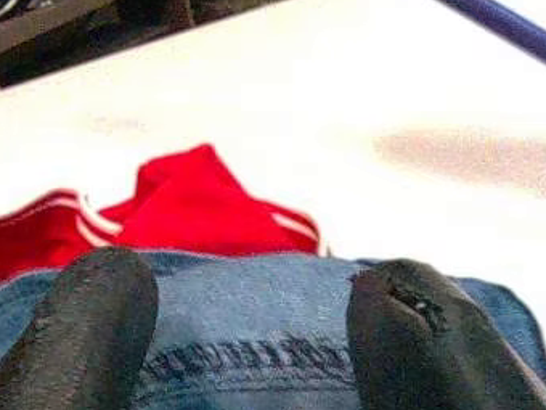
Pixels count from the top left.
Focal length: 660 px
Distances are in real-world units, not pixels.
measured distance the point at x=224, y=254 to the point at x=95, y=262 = 4 in.
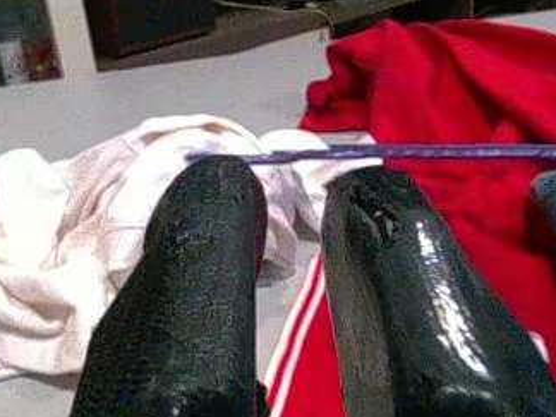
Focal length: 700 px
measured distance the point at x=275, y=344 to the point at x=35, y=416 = 4 in.
